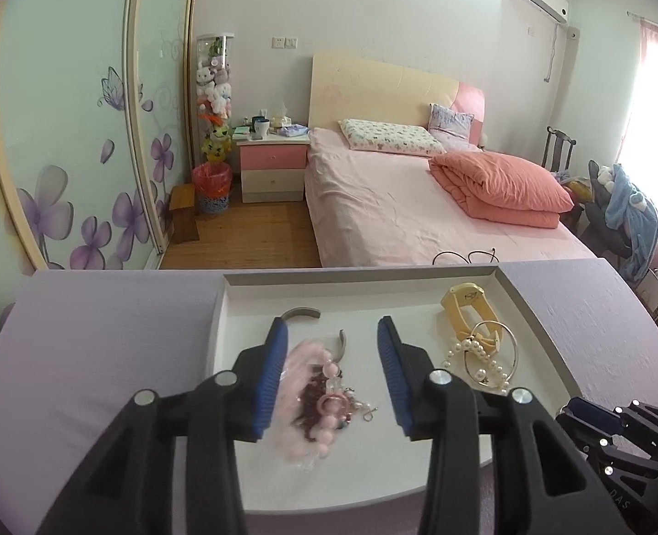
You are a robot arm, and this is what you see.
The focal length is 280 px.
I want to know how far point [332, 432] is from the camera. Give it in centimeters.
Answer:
18.8
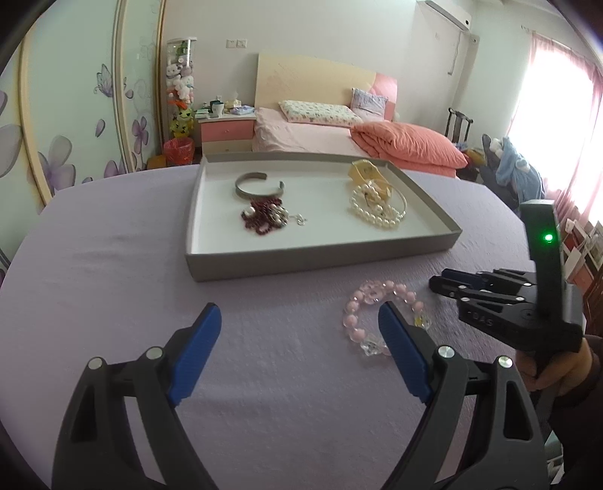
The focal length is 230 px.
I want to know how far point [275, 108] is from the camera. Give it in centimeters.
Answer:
186.5
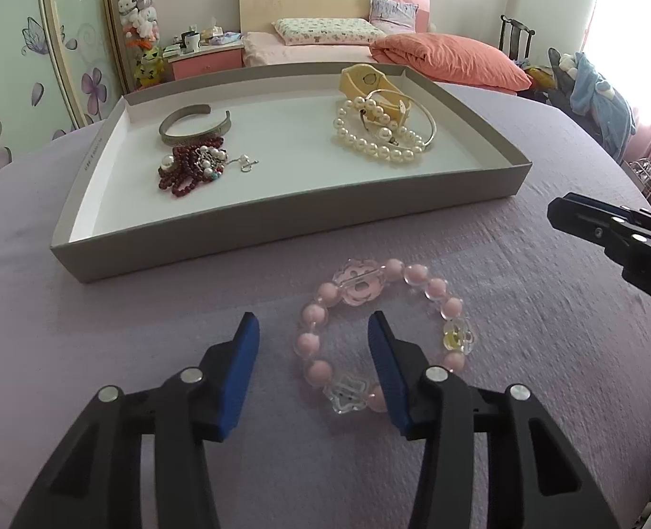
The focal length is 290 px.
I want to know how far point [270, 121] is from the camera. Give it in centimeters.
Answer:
23.4
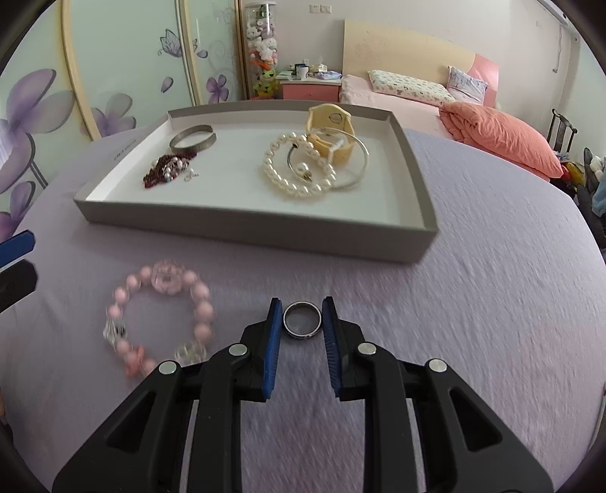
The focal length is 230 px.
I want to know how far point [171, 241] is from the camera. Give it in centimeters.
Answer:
16.1
